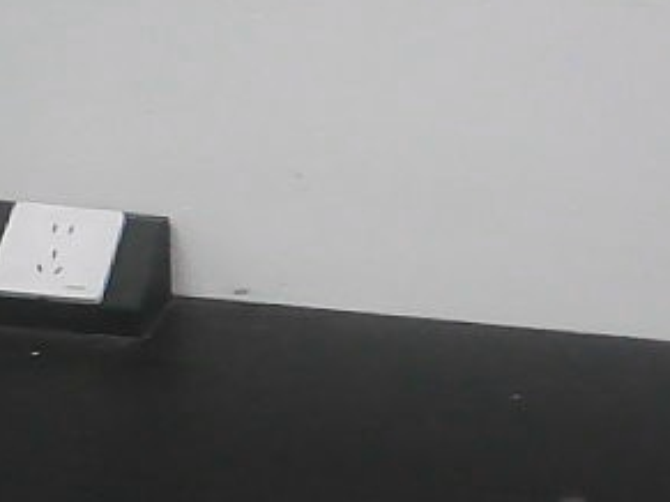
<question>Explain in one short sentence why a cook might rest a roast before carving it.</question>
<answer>Resting lets the juices settle so that less runs out when the meat is cut.</answer>
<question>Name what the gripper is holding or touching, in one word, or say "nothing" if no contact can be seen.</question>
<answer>Nothing</answer>
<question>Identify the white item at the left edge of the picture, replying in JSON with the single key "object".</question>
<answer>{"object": "power socket"}</answer>
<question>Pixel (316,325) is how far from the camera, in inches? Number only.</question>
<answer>34.5</answer>
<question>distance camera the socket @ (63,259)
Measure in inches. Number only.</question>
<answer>33.9</answer>
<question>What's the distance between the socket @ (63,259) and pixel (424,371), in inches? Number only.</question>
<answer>11.0</answer>
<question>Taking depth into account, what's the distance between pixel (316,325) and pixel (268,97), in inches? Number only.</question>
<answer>7.0</answer>
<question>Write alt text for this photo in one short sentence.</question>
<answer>A white power socket on a dark raised mount sits at the left, where a black surface meets a pale wall.</answer>
